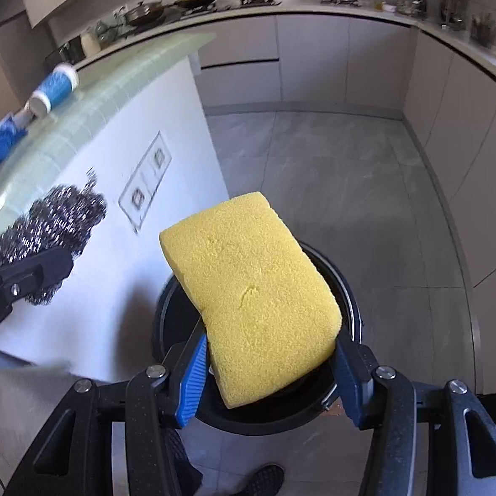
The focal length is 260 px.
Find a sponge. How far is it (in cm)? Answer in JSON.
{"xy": [267, 307], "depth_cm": 10.8}
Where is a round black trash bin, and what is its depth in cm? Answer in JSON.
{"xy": [265, 418], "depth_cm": 23.2}
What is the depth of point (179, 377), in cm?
7.3
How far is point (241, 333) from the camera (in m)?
0.102
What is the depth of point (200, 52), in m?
1.243
